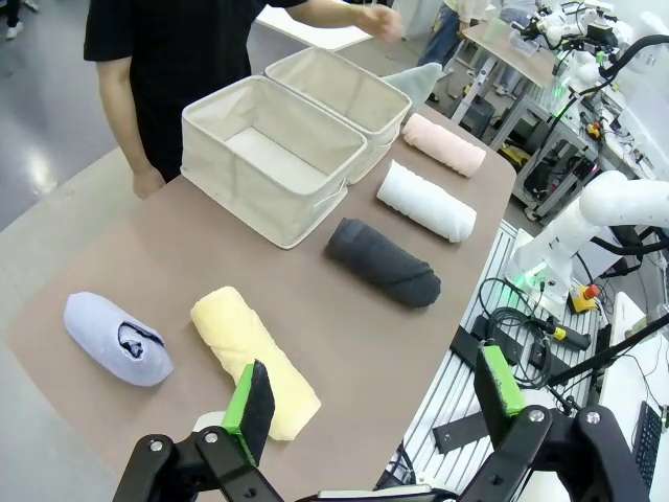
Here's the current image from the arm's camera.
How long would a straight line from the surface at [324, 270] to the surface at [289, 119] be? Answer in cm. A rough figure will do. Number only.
15
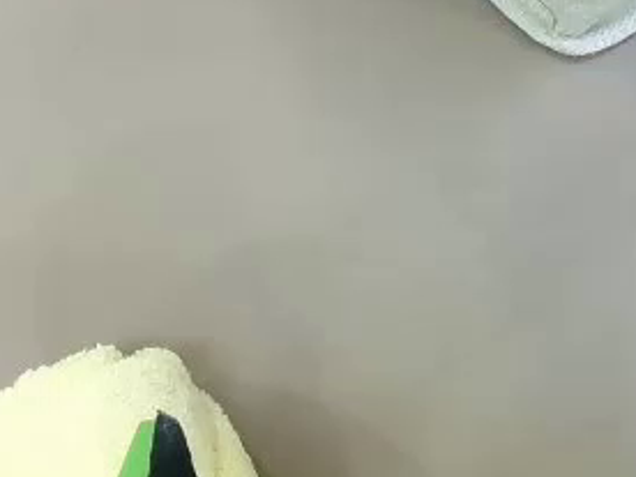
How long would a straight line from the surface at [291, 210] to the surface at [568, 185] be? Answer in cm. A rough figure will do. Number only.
8
